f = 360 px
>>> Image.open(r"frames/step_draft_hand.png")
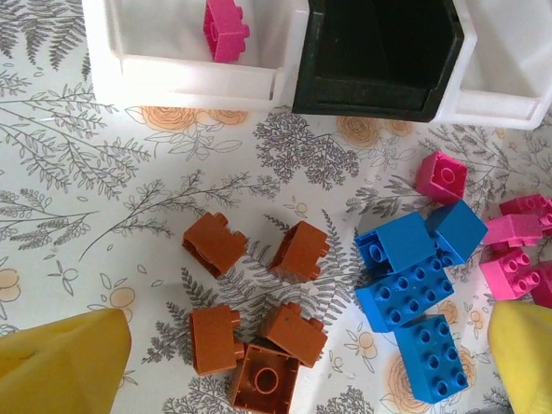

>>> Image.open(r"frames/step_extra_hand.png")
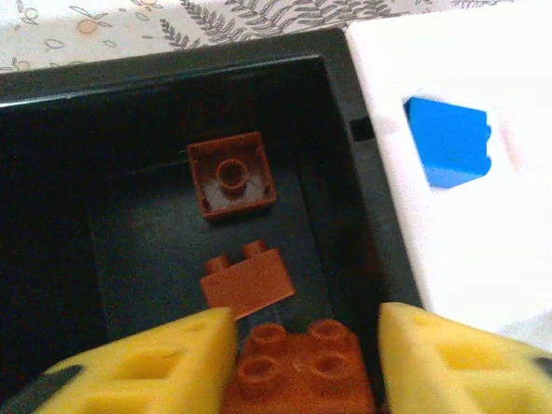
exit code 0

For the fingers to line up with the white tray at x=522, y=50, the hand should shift 0.09 m to the right.
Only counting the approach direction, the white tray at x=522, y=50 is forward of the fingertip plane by 0.09 m.
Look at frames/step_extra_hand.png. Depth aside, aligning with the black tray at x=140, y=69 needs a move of 0.05 m to the left and 0.06 m up.
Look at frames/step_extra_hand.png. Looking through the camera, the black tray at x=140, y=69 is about 0.10 m away.
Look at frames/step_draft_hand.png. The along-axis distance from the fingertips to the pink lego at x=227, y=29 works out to 0.20 m.
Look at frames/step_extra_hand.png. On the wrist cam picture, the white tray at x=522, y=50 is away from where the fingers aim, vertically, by 0.06 m up.
